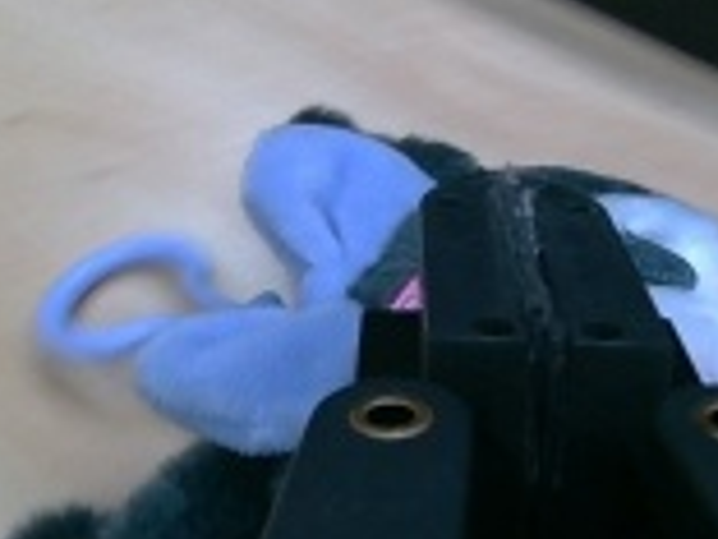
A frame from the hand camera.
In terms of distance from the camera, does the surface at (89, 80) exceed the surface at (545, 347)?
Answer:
yes
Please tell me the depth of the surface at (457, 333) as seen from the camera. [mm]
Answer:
79 millimeters
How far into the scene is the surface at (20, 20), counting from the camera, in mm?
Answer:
202 millimeters
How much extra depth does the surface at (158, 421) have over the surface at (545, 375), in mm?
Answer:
75 millimeters
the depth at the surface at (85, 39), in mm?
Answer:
200 millimeters
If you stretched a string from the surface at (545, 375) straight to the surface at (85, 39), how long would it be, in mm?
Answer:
149 millimeters
